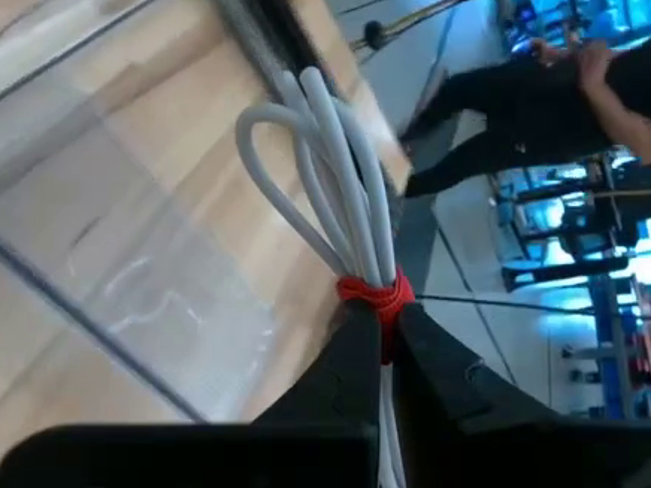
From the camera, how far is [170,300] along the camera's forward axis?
29.3 centimetres

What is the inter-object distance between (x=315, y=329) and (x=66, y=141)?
0.769ft

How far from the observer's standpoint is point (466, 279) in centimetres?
344.4

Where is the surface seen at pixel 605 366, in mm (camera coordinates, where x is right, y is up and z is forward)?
(2490, -1088, 4199)

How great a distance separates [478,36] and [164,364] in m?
5.183

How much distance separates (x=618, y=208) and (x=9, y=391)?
4511mm

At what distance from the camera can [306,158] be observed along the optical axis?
10.8 cm

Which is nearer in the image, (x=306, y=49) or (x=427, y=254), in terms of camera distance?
(x=306, y=49)

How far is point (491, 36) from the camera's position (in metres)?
5.103

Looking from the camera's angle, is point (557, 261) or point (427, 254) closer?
point (427, 254)

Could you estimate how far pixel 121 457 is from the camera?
35 millimetres

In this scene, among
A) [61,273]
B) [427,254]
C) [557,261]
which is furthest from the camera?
[557,261]

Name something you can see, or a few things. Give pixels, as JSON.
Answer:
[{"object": "red tie", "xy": [382, 296]}]

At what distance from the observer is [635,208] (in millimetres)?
3827

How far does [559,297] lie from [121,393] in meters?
4.733

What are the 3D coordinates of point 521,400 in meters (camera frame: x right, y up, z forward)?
(0.026, -0.021, 0.063)

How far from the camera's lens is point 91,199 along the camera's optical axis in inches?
10.31

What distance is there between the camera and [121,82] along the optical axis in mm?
290
